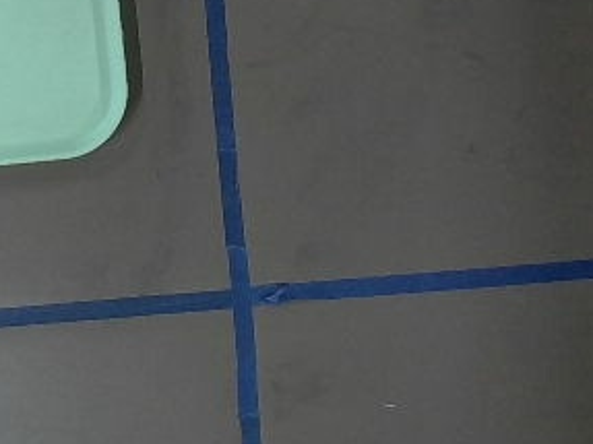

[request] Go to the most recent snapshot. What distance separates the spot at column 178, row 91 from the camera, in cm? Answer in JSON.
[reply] {"result_cm": 48.7}
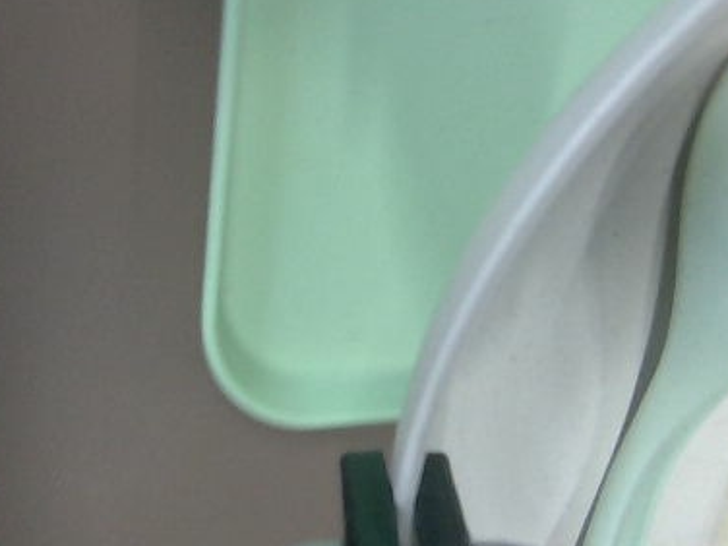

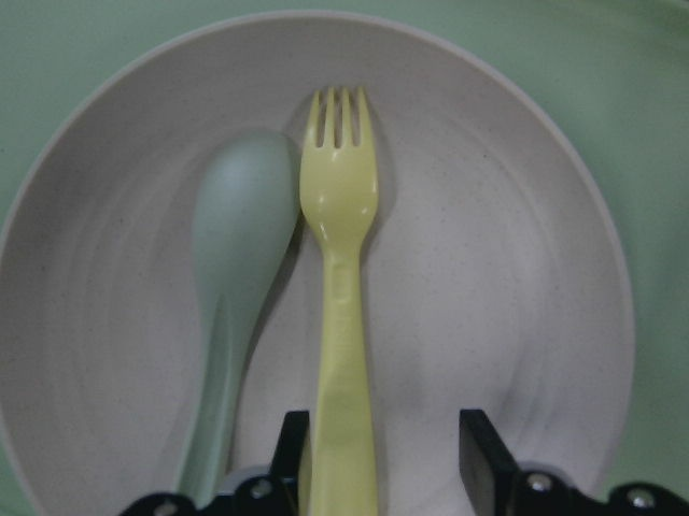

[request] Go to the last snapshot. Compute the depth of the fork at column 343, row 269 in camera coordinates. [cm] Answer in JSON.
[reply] {"result_cm": 16.9}
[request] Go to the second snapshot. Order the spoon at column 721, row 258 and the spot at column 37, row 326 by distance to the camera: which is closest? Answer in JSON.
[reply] {"result": "spoon at column 721, row 258"}
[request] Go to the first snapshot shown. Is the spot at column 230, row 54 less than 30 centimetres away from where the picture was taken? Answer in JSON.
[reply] {"result": false}
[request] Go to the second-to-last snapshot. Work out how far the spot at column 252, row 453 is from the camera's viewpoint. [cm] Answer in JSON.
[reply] {"result_cm": 26.5}
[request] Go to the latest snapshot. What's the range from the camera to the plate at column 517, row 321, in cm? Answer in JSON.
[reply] {"result_cm": 17.3}
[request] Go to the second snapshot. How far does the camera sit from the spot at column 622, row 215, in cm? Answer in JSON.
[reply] {"result_cm": 17.5}
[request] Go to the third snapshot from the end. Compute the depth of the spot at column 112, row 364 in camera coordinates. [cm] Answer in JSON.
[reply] {"result_cm": 49.2}
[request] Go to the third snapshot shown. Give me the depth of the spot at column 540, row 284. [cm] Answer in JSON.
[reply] {"result_cm": 17.3}
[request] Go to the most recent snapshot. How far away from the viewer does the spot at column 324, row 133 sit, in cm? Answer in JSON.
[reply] {"result_cm": 17.1}
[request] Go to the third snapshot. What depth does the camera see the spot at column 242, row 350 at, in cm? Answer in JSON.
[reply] {"result_cm": 17.6}
